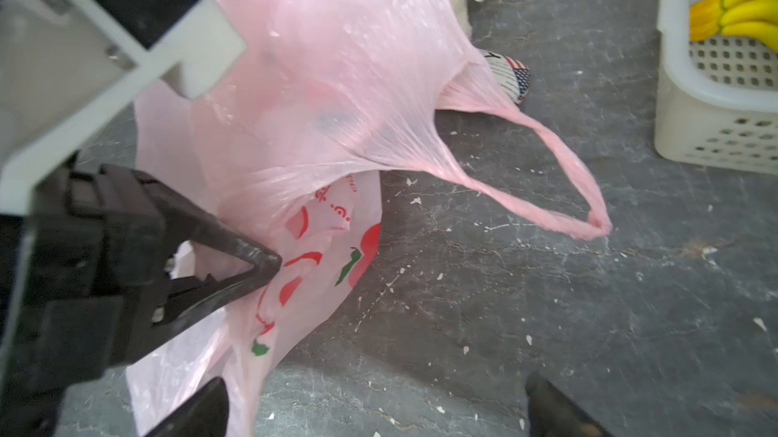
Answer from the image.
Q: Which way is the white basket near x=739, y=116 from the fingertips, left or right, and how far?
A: right: 8.6 in
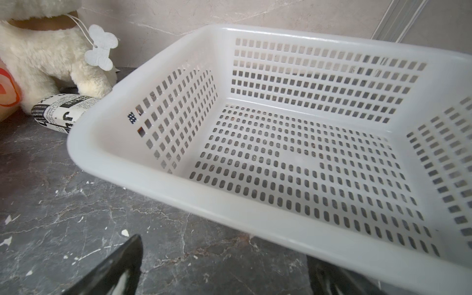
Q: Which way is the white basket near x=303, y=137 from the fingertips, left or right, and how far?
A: right: 4.2 in
